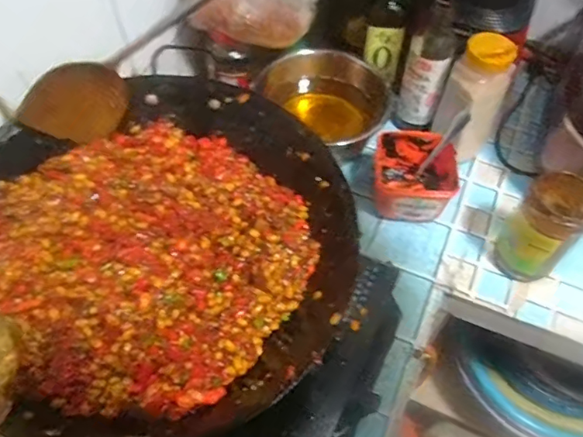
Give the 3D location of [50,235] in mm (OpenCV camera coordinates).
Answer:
(-230, 17, 509)

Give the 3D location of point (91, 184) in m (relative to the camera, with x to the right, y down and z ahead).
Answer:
(-0.203, -0.034, 0.538)

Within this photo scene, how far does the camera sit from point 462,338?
0.94m

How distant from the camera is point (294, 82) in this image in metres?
0.85

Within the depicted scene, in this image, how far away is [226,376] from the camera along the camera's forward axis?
469 mm

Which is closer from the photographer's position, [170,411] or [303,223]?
[170,411]

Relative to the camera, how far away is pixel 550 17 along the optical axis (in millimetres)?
904

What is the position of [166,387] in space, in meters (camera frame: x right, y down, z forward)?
(-0.107, 0.145, 0.455)

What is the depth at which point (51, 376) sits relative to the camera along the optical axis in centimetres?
44.9

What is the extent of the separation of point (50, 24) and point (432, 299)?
22.09 inches

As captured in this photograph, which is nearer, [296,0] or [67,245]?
[67,245]

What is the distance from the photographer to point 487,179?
0.82 meters

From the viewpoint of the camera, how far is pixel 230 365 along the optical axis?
1.557ft

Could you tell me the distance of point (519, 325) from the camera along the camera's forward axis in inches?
27.26

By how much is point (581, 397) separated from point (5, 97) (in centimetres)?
94.1

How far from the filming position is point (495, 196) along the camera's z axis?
79.8 cm

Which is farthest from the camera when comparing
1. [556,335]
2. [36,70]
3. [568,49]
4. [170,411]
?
[568,49]

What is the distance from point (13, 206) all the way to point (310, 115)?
47.7cm

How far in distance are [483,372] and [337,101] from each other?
1.783 ft

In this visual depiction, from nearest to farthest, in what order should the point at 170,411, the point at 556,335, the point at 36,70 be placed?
1. the point at 170,411
2. the point at 36,70
3. the point at 556,335

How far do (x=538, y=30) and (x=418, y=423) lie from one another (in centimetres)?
77.7

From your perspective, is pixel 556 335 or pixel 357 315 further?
pixel 556 335

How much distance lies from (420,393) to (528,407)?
0.718ft
